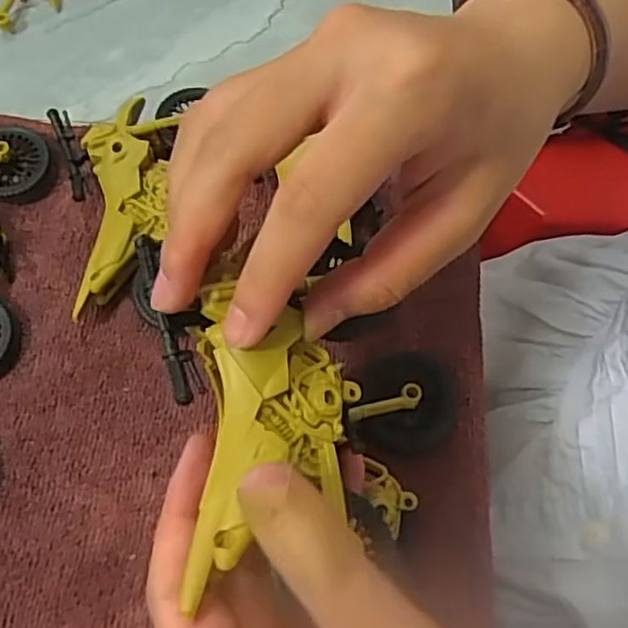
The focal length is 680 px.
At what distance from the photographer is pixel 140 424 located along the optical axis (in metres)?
0.262

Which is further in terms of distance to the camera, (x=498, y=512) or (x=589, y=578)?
(x=498, y=512)

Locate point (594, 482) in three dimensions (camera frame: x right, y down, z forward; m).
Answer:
(0.124, 0.075, 0.313)

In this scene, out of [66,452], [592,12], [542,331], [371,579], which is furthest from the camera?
[542,331]

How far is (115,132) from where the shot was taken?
0.957ft

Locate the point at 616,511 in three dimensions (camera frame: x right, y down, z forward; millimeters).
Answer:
(129, 84, 301)

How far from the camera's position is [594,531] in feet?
1.008

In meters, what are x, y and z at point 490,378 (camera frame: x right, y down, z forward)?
(0.094, 0.034, 0.371)

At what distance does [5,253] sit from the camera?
0.945ft

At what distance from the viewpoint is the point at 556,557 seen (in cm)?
31.6

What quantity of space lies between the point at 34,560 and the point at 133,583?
36mm

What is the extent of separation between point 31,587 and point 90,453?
0.049m

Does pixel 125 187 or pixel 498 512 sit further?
pixel 498 512

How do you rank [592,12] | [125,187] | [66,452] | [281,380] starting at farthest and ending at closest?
[125,187], [66,452], [592,12], [281,380]

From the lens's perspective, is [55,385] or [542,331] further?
[542,331]

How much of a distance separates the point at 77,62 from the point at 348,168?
0.798 ft

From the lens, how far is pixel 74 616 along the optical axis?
235mm

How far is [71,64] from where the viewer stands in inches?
13.39

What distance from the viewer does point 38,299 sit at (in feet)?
0.923

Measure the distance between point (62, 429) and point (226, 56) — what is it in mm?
204

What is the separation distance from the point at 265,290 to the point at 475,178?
6.6cm

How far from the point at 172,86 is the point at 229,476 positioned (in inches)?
9.24

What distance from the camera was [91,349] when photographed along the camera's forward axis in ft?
0.898
